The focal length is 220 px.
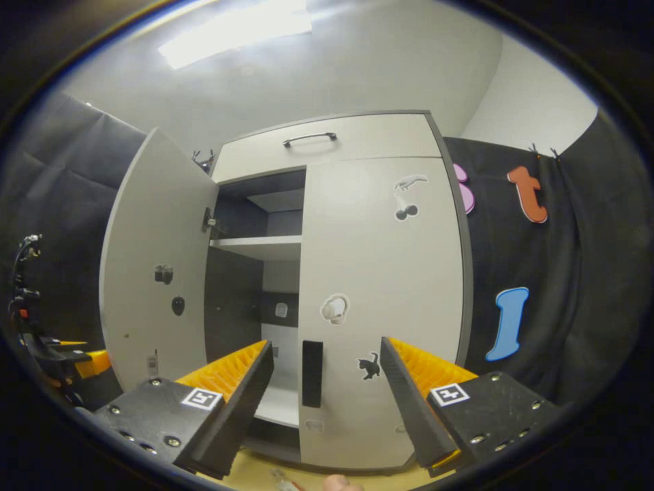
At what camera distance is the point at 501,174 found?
0.602 meters

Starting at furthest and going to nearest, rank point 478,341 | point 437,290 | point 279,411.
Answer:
point 478,341 → point 279,411 → point 437,290

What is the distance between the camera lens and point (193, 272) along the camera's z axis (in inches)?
13.80

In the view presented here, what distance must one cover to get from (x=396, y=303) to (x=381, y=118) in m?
0.411

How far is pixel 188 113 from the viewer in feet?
3.949

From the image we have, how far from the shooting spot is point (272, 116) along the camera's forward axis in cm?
141.2

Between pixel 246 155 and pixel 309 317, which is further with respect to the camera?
pixel 246 155

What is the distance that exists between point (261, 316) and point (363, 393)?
0.505 m

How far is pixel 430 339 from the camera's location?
266 mm

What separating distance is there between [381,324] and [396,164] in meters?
0.299

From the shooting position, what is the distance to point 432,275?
29.1cm

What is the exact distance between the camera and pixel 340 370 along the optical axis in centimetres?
27.9

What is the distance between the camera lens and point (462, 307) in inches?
10.54

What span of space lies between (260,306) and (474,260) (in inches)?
28.78

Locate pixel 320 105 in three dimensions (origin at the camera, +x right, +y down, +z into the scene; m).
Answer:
(-0.044, -1.187, 1.323)

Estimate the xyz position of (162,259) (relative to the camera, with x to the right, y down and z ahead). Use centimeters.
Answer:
(-26.3, 2.4, 27.8)

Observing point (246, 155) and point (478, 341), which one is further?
point (478, 341)

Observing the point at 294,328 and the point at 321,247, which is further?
the point at 294,328

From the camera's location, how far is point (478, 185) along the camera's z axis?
62.5 centimetres

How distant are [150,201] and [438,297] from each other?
0.462 meters

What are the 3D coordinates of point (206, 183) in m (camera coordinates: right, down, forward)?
(-0.244, -0.145, 0.378)

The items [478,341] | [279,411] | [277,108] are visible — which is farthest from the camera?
[277,108]

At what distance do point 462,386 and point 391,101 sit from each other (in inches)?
71.24
